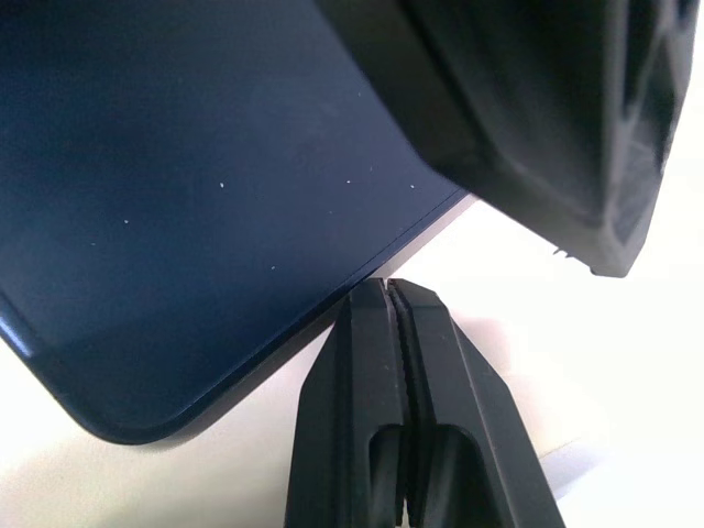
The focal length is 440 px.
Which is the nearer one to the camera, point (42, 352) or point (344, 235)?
point (42, 352)

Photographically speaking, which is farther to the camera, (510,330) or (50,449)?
(510,330)

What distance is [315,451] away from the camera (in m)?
0.057

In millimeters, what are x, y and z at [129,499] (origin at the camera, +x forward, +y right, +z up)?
(77, -39, -42)

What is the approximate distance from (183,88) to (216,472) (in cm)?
8.1

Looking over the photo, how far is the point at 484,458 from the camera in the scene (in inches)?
2.11

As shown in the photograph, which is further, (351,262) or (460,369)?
(351,262)

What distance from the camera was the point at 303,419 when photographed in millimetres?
60

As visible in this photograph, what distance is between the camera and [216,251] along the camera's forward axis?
0.285ft

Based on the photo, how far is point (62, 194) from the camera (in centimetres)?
8.0

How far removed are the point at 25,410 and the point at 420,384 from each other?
0.065 meters

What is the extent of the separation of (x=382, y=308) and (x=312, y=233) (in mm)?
27

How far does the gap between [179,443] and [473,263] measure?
0.269 ft

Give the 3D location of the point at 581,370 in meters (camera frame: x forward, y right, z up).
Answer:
(0.114, 0.062, -0.028)

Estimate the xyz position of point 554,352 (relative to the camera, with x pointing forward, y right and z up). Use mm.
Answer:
(114, 55, -23)

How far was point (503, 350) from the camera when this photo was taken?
0.109m

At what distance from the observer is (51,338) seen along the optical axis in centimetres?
7.2

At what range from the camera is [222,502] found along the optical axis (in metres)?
0.082

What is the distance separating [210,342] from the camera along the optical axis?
0.081 m

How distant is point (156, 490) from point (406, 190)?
0.275 feet
